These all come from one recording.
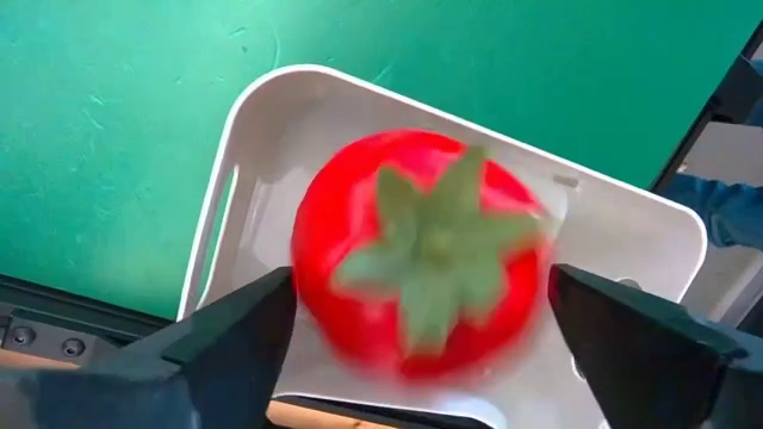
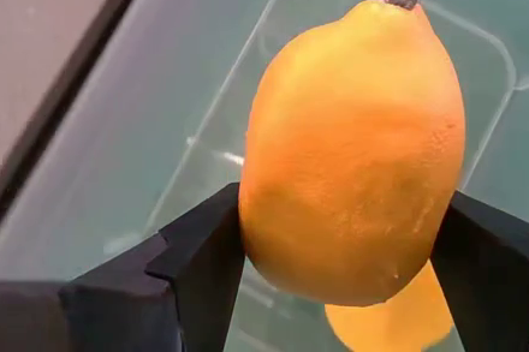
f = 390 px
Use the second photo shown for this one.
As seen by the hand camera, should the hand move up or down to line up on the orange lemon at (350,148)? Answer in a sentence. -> The gripper should go up.
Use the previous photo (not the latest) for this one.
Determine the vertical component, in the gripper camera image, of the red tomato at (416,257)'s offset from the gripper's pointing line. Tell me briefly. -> Estimate: 0.4 inches up.
